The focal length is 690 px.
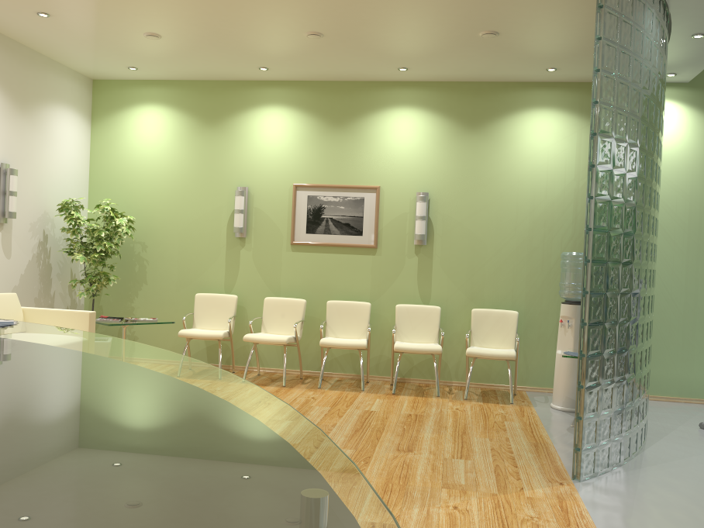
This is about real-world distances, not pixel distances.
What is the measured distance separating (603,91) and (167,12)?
3.63 meters

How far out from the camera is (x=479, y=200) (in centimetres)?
754

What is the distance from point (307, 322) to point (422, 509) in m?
4.26

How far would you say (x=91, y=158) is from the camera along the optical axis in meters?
8.25

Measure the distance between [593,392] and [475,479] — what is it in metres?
0.94

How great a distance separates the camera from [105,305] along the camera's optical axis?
8.22 meters

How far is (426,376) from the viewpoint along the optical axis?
7627mm

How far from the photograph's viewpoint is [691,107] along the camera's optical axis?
23.6ft

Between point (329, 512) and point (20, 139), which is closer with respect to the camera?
point (329, 512)

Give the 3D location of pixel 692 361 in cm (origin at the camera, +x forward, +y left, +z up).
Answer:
(720, -357, -102)

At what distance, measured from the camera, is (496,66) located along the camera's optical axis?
22.8 feet

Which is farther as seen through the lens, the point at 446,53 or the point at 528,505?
the point at 446,53

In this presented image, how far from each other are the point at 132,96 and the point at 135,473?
8.21m

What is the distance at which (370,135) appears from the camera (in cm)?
773

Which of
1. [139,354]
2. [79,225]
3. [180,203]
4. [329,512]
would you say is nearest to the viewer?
[329,512]

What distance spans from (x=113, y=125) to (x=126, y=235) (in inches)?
52.0

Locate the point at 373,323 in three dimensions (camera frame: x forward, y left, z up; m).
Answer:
(7.72, -0.24, -0.67)

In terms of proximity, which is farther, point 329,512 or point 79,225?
point 79,225

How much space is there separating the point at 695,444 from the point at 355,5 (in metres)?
4.40

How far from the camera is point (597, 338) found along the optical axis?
14.5 feet

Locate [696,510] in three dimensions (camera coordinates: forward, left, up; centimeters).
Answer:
(391, -197, -141)

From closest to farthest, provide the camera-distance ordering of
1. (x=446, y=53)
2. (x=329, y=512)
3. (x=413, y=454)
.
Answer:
1. (x=329, y=512)
2. (x=413, y=454)
3. (x=446, y=53)

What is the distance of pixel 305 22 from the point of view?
19.4 feet
